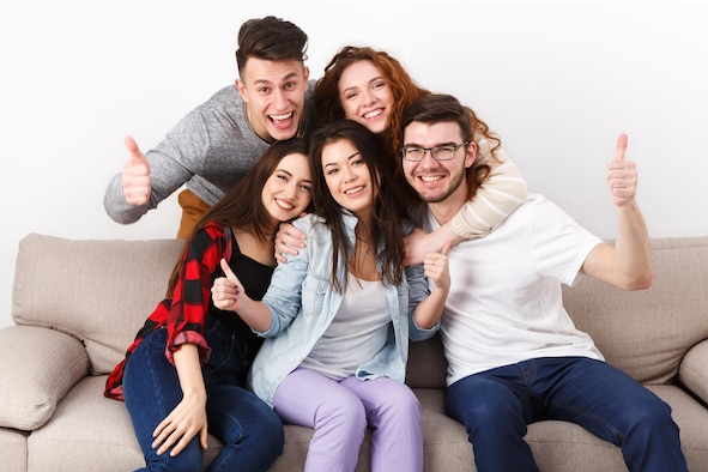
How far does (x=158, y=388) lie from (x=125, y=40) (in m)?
1.46

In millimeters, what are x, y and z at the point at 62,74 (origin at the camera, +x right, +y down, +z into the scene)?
(-1035, -573, 3234)

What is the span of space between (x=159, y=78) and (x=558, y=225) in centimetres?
156

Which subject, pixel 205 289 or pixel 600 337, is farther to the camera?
pixel 600 337

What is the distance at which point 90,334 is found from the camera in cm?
278

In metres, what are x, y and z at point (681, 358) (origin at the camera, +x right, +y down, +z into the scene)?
(1.00, 0.38, 2.81)

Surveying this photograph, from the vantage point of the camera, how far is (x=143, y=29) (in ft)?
10.5

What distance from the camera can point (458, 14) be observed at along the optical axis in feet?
10.5

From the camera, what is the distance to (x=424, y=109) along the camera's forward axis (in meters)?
2.45

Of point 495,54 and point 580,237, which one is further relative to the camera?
point 495,54

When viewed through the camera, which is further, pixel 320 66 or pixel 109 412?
pixel 320 66

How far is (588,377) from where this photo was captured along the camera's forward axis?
2383 mm

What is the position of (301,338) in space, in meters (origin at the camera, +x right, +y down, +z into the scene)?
(-0.14, 0.27, 2.44)

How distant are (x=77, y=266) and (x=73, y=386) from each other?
0.38m

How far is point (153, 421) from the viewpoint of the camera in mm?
2221

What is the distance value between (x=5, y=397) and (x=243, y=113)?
1032 mm

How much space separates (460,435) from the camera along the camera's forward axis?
234 cm

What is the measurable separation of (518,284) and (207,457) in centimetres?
94

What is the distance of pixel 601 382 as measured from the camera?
2.35 meters

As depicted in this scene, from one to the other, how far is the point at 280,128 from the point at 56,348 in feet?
2.99

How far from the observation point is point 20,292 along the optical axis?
9.28 feet
